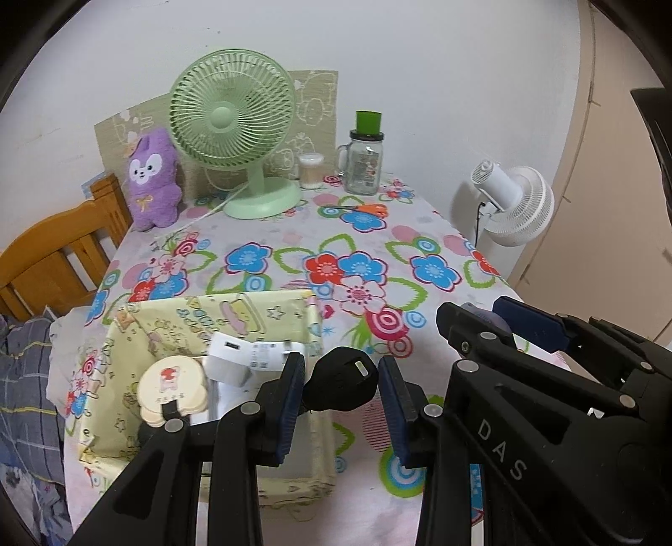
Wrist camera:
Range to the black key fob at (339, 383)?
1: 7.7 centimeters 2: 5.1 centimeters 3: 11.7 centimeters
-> 3: 11.7 centimeters
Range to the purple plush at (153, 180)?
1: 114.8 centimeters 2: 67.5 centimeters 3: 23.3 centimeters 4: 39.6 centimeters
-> 4: 39.6 centimeters
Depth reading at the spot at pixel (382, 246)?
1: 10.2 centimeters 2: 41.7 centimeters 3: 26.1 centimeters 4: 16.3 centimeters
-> 2: 41.7 centimeters
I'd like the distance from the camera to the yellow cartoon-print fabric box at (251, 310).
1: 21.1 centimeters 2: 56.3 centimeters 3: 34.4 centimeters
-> 1: 21.1 centimeters
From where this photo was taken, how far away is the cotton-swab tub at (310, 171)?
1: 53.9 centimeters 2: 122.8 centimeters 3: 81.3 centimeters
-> 1: 53.9 centimeters
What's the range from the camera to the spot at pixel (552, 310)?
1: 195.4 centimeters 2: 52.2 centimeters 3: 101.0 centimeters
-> 3: 101.0 centimeters
